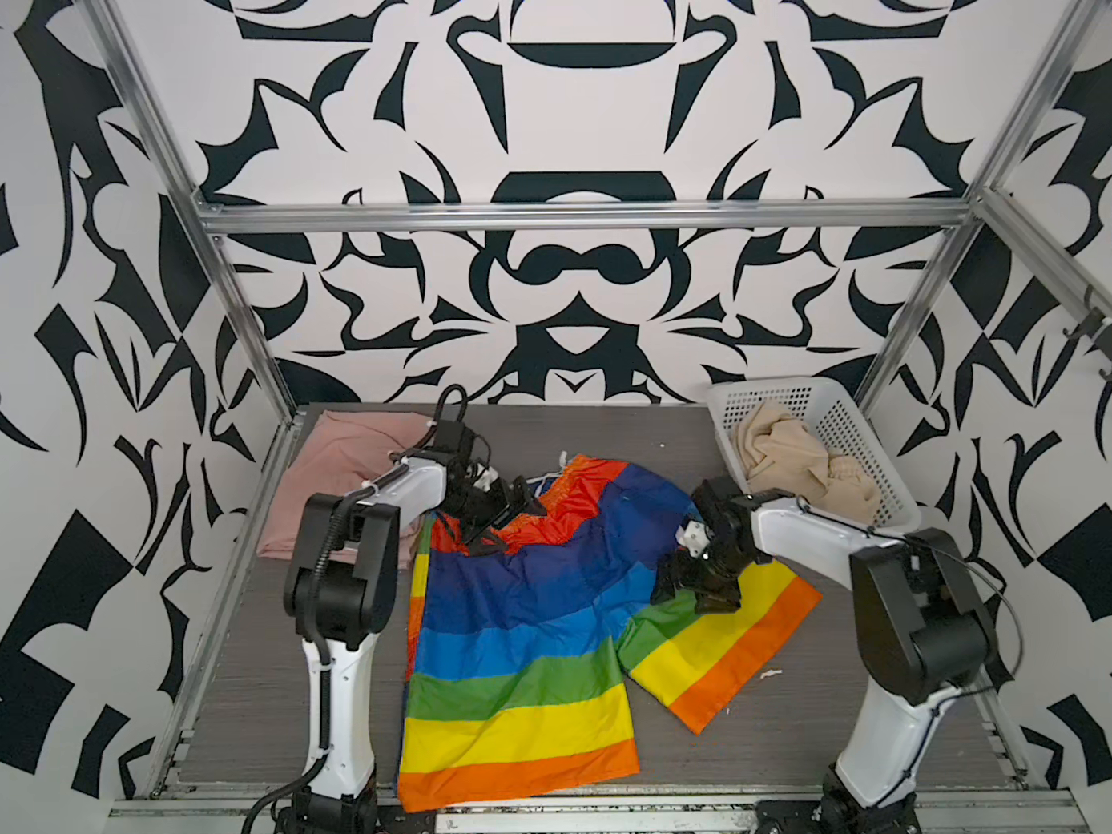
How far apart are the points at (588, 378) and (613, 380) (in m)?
0.054
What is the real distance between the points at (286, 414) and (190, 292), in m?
0.320
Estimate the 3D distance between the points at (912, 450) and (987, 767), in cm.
54.6
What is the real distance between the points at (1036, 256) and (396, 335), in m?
1.004
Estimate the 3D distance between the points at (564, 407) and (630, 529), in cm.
35.4
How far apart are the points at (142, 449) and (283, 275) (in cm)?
38.4
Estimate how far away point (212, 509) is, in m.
1.037
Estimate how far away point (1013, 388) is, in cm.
88.3
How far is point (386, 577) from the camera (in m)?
0.605
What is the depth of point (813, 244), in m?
1.026
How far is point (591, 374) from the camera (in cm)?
123.5
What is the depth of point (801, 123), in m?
0.874
